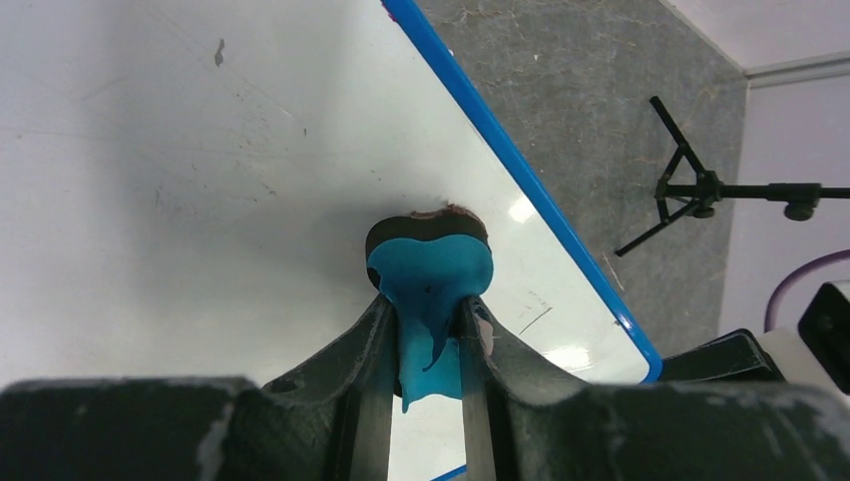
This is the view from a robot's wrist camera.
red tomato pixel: not found
